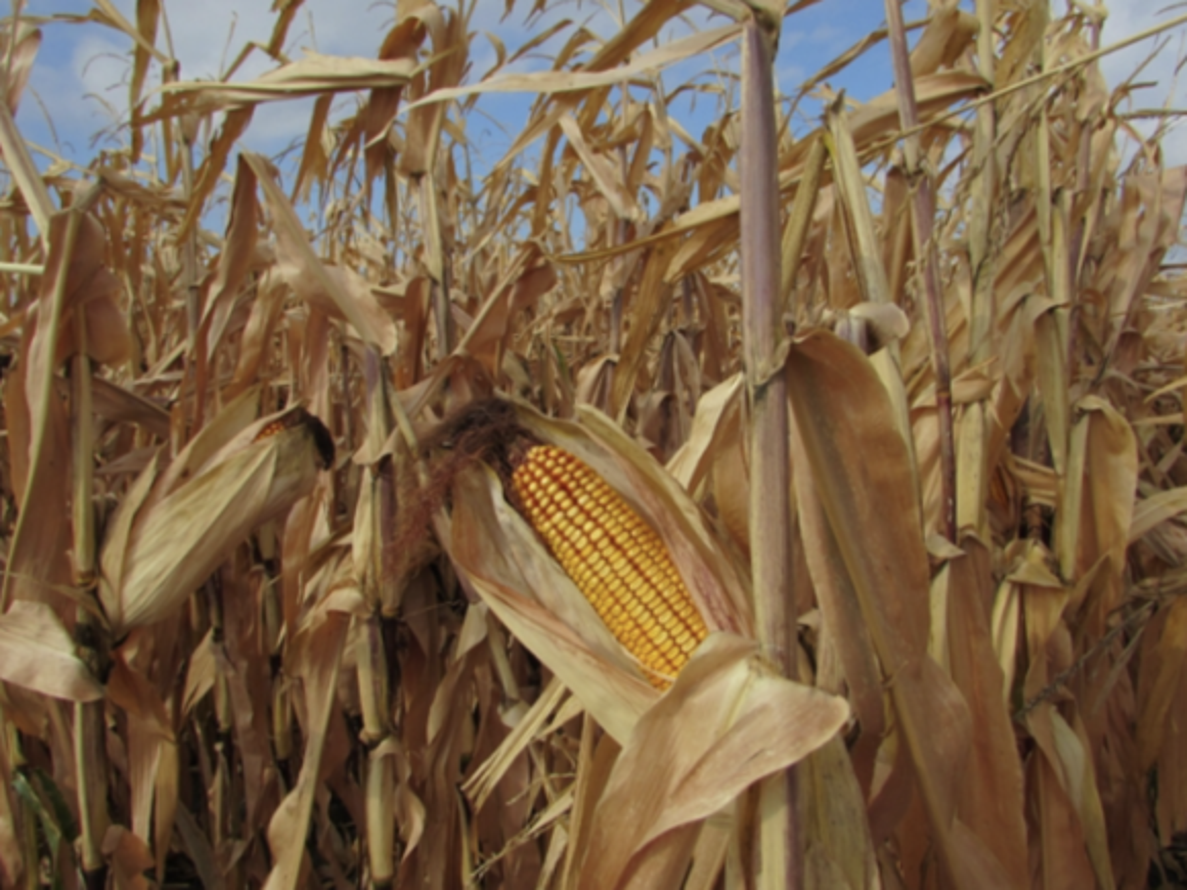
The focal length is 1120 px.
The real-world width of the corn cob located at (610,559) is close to 0.06 metres.
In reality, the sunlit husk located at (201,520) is 0.08 metres wide.
